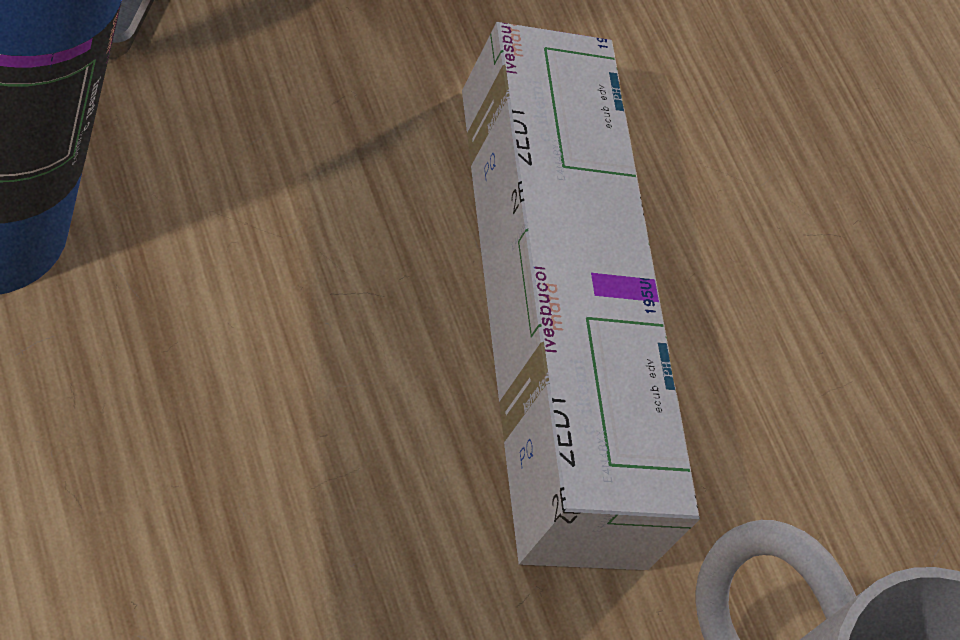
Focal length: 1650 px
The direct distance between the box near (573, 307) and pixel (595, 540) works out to 75 millimetres.
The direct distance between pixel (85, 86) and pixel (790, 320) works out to 285 millimetres.
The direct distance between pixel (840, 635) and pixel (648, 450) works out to 102 millimetres.
